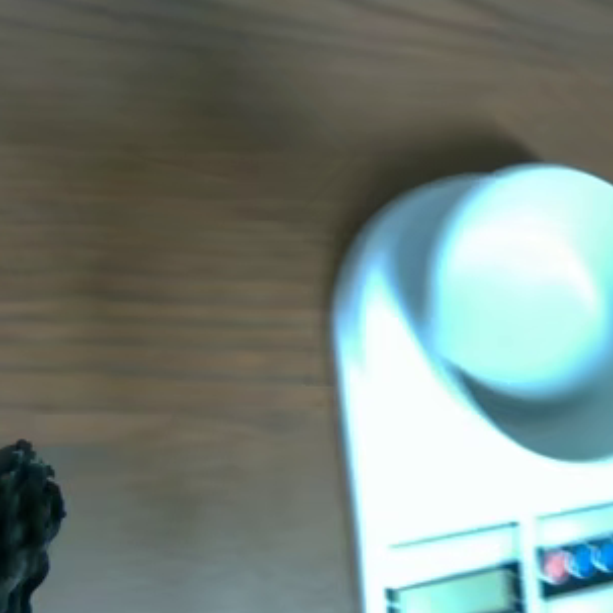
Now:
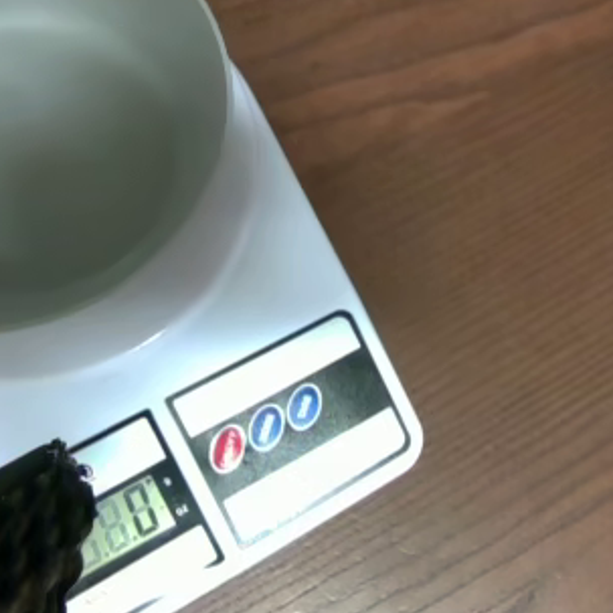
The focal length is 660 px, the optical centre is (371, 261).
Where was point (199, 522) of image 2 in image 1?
[521, 611]
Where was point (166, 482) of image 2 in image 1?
[514, 576]
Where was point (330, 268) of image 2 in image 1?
out of view
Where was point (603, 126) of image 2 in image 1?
out of view
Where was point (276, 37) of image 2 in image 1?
out of view
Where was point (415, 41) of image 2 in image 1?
out of view
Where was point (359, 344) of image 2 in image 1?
out of view
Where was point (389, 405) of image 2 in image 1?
out of view
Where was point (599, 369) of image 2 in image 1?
out of view
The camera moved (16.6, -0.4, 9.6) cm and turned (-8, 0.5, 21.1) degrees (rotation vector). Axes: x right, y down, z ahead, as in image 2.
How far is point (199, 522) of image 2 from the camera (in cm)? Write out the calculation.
Match in image 1: (521, 611)
Lens distortion: small
Without the rotation = (521, 611) rotated by (8, -0.5, -21.1) degrees = (600, 431)
Shift in x = 600 - 199 = 401 px
Pixels from centre = 600 - 371 = 229 px
Depth = (focal length * move right - pixels from centre * move ahead) / shift = (660 * 16.6 - 229 * 9.6) / 401 = (10956 - 2198.4) / 401 = 8757.6 / 401 = 21.8 cm
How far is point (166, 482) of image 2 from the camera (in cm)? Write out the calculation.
Match in image 1: (514, 576)
Lens distortion: small
Without the rotation = (514, 576) rotated by (8, -0.5, -21.1) degrees = (584, 404)
Shift in x = 584 - 166 = 418 px
Pixels from centre = 584 - 371 = 213 px
Depth = (focal length * move right - pixels from centre * move ahead) / shift = (660 * 16.6 - 213 * 9.6) / 418 = (10956 - 2044.8) / 418 = 8911.2 / 418 = 21.3 cm
